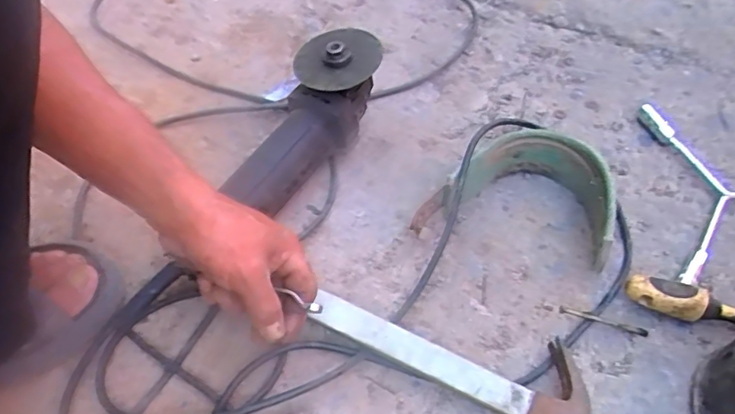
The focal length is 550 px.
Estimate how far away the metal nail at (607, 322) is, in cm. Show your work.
Edges: (559, 308), (648, 333)
Physical span ≈ 8.5 cm
Apparent span = sqrt((648 - 559)^2 + (333 - 308)^2) = 92 px
Distance = focal length * physical span / apparent span = 550 * 8.5 / 92 = 50.8 cm
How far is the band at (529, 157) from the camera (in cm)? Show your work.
Edges: (414, 214), (609, 254)
Physical span ≈ 19.7 cm
Apparent span = sqrt((609 - 414)^2 + (254 - 214)^2) = 199 px
Distance = focal length * physical span / apparent span = 550 * 19.7 / 199 = 54.4 cm
